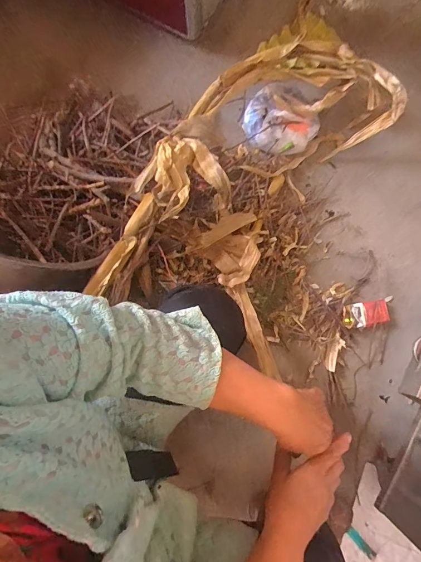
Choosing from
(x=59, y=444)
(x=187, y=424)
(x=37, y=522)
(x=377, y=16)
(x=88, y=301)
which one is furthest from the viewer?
(x=377, y=16)

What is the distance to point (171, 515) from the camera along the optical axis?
1.406ft

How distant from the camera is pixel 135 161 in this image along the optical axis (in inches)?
30.12

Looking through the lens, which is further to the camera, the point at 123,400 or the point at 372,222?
the point at 372,222

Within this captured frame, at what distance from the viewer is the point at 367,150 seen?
0.91 meters

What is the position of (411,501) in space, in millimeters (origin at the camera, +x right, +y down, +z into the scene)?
(371, 406, 610)

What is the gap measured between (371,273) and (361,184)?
24.9 centimetres

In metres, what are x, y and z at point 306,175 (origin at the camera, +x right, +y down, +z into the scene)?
(0.260, -0.288, 0.903)

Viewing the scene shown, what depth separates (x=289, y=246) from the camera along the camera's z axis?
2.810ft

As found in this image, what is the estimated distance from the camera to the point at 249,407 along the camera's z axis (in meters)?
0.37

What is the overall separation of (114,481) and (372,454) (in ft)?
2.35

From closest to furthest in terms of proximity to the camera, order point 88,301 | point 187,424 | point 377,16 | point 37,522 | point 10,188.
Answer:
point 37,522, point 88,301, point 10,188, point 187,424, point 377,16

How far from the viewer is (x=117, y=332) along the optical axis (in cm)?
33.0

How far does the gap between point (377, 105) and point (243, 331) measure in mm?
771

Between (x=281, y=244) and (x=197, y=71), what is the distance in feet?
1.88

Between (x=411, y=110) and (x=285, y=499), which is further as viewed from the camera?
(x=411, y=110)

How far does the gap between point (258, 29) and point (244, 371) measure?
1.04m

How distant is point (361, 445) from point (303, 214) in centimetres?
59.4

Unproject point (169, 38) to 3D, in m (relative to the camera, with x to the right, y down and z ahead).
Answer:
(-0.117, -0.693, 0.945)

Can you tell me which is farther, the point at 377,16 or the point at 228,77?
the point at 377,16

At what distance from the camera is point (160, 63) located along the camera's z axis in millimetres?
977

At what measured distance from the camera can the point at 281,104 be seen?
32.65 inches

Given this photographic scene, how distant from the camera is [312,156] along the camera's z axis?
90.4cm
